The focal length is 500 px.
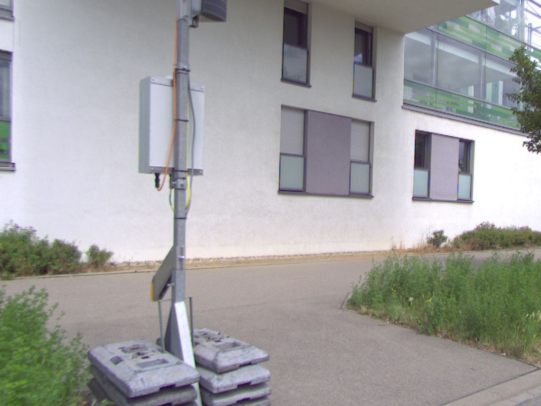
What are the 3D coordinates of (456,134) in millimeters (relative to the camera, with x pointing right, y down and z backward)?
(6779, -2398, -17774)

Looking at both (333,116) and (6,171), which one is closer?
(6,171)

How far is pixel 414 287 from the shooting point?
285 inches

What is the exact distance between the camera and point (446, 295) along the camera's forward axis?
6.81 metres

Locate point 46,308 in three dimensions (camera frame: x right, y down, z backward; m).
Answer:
(-2.82, 1.30, -6.68)

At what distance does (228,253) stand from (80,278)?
169 inches

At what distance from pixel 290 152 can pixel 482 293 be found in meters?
8.39

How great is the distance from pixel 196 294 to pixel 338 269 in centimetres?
404

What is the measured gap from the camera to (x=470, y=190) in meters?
18.4

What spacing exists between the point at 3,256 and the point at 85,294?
2.00m

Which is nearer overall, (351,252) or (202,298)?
(202,298)

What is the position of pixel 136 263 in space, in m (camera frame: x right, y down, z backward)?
(-2.85, 1.26, -11.18)

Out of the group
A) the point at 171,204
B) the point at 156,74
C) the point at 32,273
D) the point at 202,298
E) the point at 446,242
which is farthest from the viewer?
the point at 446,242

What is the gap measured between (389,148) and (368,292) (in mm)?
9376

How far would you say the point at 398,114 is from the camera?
15986 mm

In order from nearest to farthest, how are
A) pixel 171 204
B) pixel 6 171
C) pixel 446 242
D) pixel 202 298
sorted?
pixel 202 298
pixel 6 171
pixel 171 204
pixel 446 242

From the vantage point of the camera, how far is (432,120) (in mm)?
16971

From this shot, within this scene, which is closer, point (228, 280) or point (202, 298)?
point (202, 298)

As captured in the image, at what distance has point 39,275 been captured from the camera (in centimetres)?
898

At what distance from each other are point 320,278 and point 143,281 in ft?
10.7

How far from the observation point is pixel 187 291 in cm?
803

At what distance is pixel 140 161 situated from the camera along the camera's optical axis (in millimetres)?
11392

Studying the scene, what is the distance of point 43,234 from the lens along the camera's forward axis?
10213 millimetres
